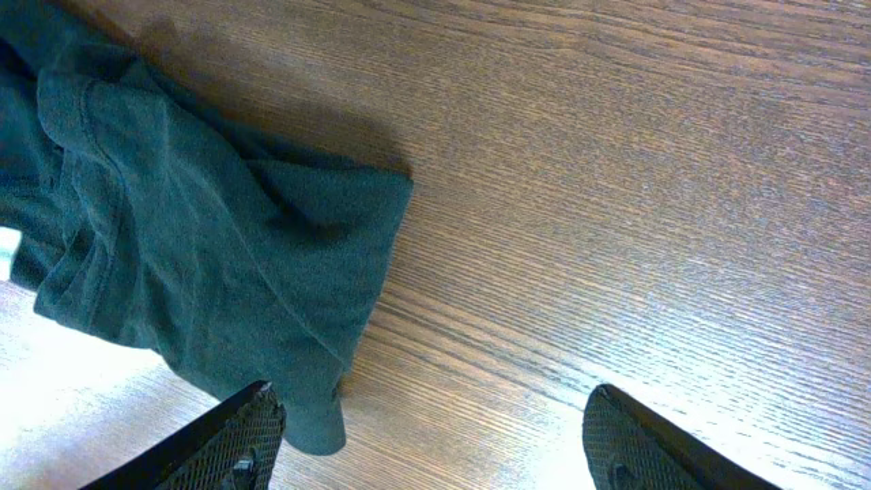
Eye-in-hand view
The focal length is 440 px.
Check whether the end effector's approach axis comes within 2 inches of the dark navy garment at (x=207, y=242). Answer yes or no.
no

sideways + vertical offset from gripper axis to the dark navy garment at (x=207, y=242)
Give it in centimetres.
13.0 centimetres left and 3.3 centimetres down

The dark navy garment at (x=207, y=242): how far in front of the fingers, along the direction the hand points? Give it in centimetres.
15.7 centimetres

